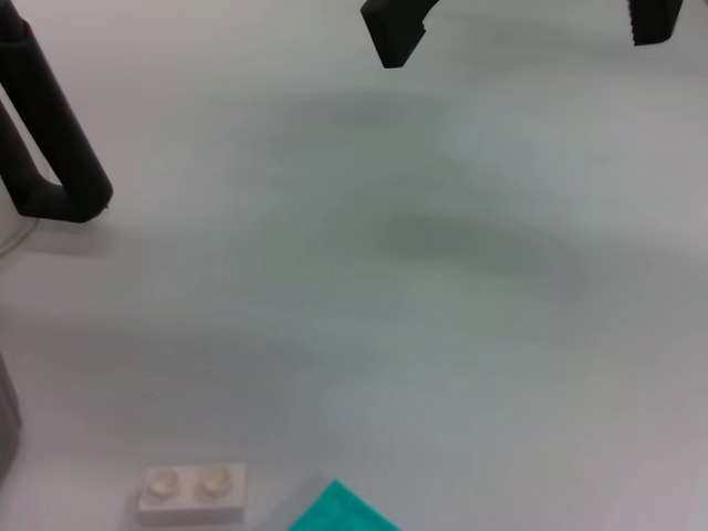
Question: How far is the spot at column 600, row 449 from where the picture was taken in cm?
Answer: 22.9 centimeters

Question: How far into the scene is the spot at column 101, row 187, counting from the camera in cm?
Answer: 28.9 centimeters

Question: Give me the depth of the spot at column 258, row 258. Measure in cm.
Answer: 30.5 centimeters

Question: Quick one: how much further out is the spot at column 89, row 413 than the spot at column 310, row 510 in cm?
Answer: 3.9 centimeters

